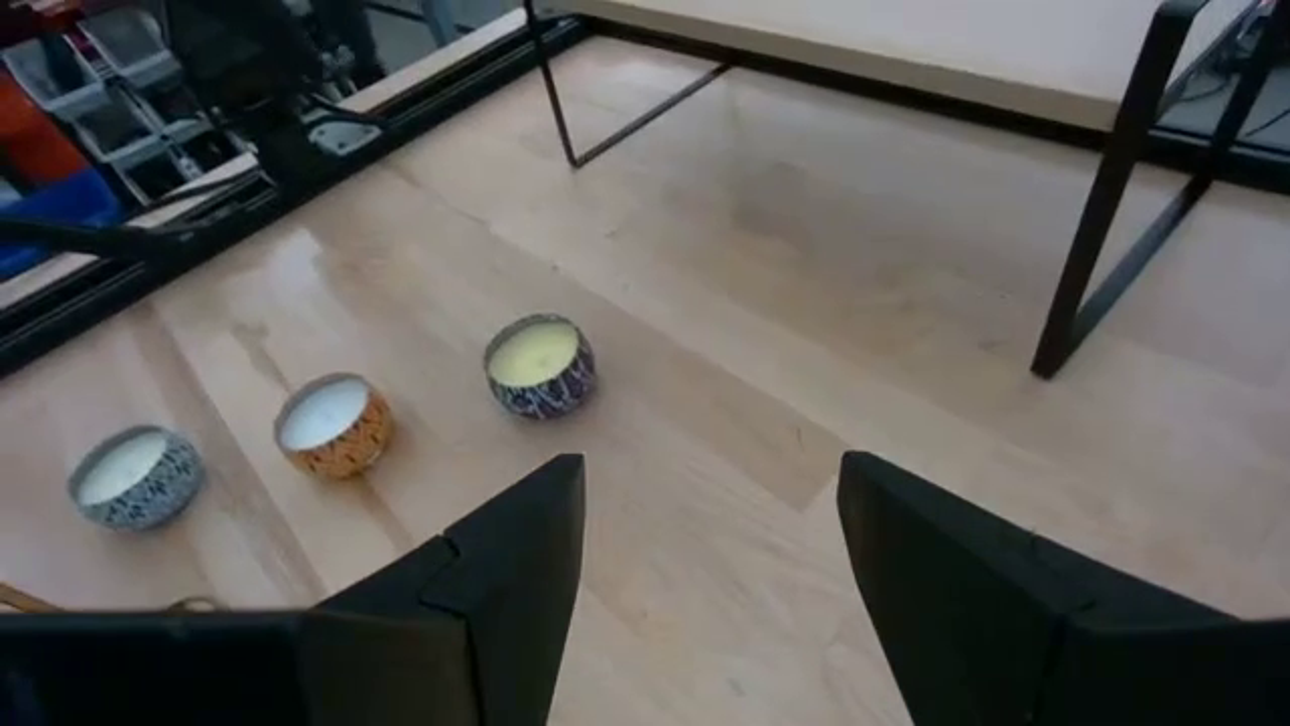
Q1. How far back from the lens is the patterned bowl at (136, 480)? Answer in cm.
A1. ~36.6 cm

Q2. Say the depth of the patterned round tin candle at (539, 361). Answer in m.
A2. ~0.377 m

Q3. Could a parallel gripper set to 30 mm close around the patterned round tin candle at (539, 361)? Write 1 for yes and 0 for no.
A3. 0

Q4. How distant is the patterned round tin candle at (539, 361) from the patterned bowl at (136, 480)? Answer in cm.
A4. ~23.8 cm

